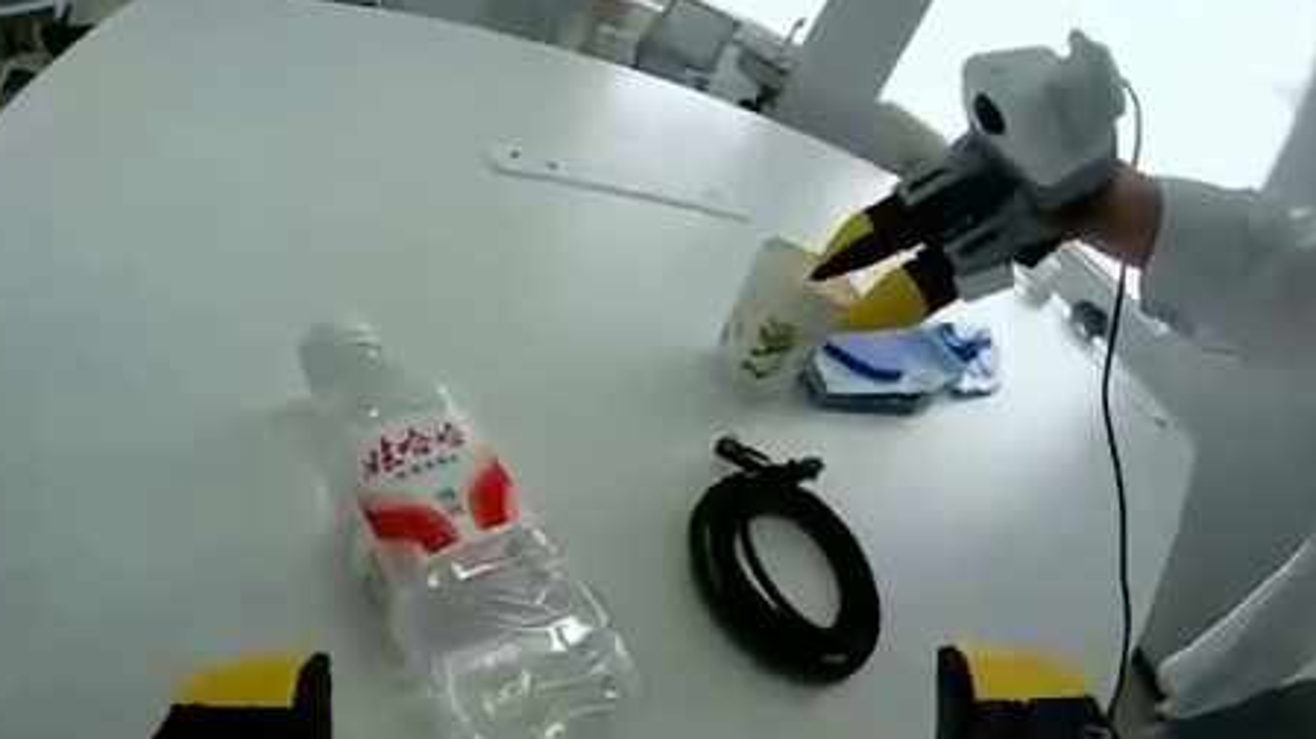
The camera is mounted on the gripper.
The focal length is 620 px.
A list sorted from nearest to farthest from the camera puts the white paper cup before the bottle seen at 520,664. Is that order wrong or correct?
(A) correct
(B) wrong
B

In a swap of the bottle seen at 520,664 and the white paper cup, is the bottle seen at 520,664's trip across the image toward the right or left?
(A) right
(B) left
A

Scanning the photo from right to left, which object comes up first: the white paper cup or the bottle seen at 520,664?
(A) the bottle
(B) the white paper cup
B

With pixel rows counted downward from the top edge, which has the smaller row number, the bottle seen at 520,664 or the white paper cup?
(A) the bottle
(B) the white paper cup
B

